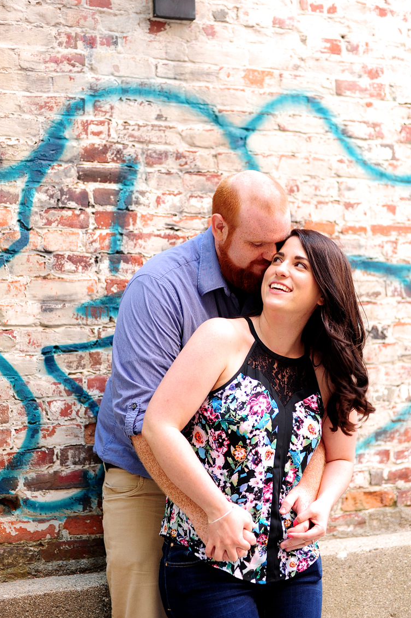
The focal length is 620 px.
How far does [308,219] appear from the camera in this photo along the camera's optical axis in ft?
8.27

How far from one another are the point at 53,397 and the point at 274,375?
903 millimetres

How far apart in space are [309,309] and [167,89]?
1.08 meters

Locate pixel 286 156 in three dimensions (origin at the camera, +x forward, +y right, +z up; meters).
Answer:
(2.47, 0.33, 0.61)

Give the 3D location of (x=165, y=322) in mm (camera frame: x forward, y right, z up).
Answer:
(1847, -118, -40)

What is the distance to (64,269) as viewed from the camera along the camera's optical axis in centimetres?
223

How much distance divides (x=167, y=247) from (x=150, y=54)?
0.72 m

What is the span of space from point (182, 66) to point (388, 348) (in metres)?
1.43

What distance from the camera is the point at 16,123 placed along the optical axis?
2155mm

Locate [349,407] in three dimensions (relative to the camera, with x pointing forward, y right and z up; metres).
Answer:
(1.82, 0.42, -0.29)

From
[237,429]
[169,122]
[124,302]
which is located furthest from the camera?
[169,122]

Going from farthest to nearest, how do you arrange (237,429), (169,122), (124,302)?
(169,122) → (124,302) → (237,429)

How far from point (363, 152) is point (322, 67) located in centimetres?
38

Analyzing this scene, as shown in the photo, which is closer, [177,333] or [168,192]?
[177,333]

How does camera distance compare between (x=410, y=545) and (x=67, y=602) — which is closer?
(x=67, y=602)

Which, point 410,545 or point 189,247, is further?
point 410,545

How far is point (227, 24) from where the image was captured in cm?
237

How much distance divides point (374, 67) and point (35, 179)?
1.47 metres

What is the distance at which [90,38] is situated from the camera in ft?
7.27

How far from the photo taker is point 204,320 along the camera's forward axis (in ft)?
6.43

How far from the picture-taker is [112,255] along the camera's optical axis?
2284 mm

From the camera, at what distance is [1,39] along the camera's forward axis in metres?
2.13

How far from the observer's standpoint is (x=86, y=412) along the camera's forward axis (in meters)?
2.27
